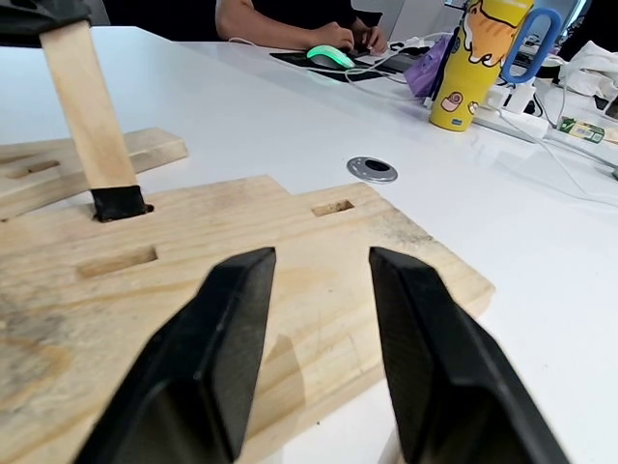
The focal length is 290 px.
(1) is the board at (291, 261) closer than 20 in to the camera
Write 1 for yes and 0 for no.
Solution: 1
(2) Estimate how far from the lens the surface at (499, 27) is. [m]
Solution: 0.404 m.
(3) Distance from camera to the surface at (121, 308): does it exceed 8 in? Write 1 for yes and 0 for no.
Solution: 0
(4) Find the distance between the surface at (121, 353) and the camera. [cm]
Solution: 11.8 cm.
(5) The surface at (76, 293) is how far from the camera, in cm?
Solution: 13.4 cm.
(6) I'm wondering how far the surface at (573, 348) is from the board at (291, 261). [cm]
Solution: 19.2 cm.
